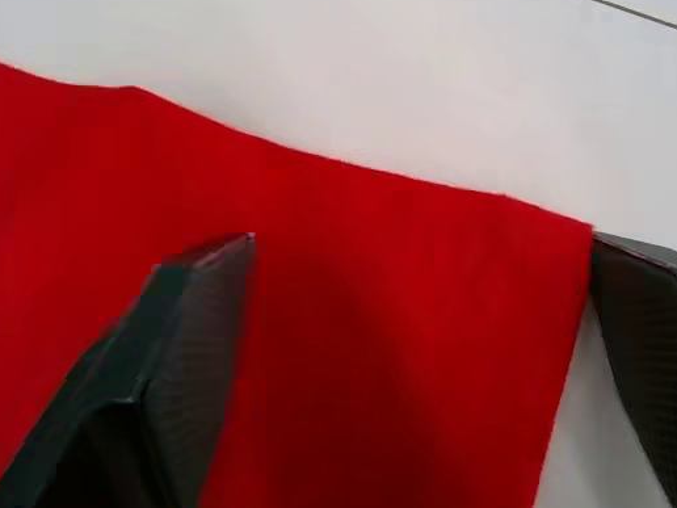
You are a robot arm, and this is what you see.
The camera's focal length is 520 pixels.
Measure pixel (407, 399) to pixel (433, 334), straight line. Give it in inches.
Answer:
0.5 in
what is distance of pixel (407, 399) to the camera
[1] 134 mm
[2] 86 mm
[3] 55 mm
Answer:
2
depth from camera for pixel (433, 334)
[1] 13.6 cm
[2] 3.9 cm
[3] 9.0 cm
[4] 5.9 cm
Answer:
3
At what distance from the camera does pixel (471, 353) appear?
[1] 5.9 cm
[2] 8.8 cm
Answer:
2
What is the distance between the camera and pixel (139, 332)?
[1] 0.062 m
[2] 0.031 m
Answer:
1
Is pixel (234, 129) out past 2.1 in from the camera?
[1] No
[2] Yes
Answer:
2
